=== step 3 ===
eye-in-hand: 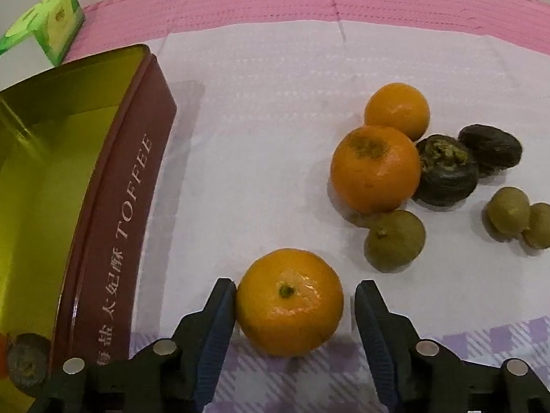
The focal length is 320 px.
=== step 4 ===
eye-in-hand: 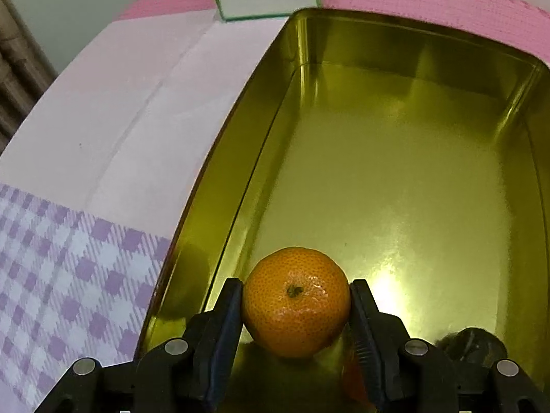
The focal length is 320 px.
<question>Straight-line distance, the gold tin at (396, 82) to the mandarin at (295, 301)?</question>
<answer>About 6.8 inches</answer>
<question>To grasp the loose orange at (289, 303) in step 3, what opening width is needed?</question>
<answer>About 1.6 inches</answer>
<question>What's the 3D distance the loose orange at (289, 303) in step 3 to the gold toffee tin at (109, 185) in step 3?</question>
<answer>About 3.6 inches</answer>
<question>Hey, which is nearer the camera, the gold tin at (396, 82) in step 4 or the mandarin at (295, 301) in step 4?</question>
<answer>The mandarin</answer>
